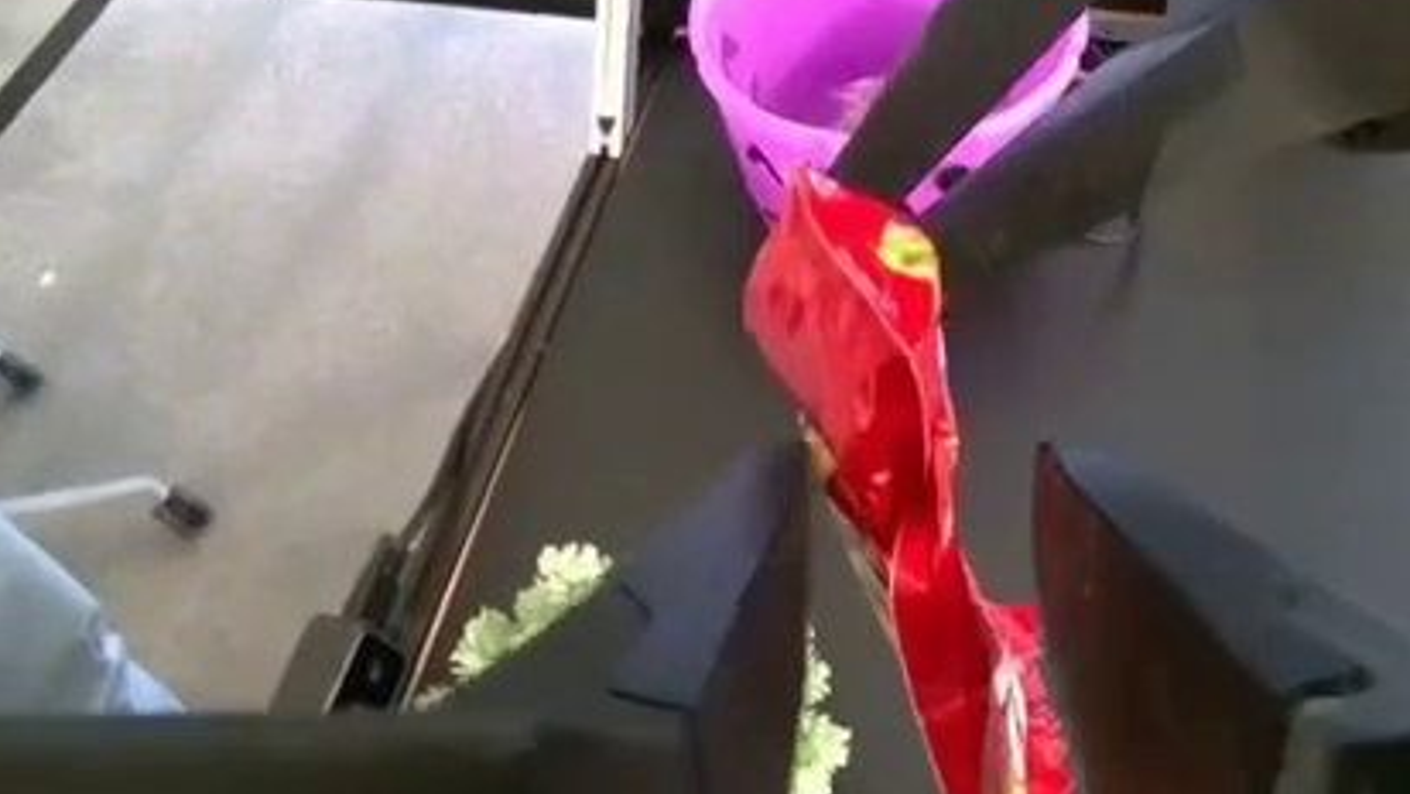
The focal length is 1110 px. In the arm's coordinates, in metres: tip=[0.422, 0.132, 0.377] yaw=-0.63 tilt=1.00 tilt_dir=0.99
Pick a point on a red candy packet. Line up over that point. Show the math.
Red candy packet: at (847, 272)
Spot straight below the gripper: (939, 478)
Offset right in the image ≈ -0.007 m
Offset up in the image ≈ 0.006 m
Image right, in the arm's axes = (cos(yaw), sin(yaw)) = (cos(-0.63), sin(-0.63)) = (0.808, -0.589)
Image up, in the arm's axes = (-sin(yaw), cos(yaw)) = (0.589, 0.808)
Move = offset right * image right + offset up * image up = -0.007 * (0.808, -0.589) + 0.006 * (0.589, 0.808) = (-0.002, 0.009) m
New position = tip + move = (0.422, 0.132) + (-0.002, 0.009) = (0.420, 0.141) m
Distance to move = sqrt((-0.002)^2 + 0.009^2) = 0.009 m
Lined up before moving (within 0.02 m)? 0.009 < 0.02, so yes
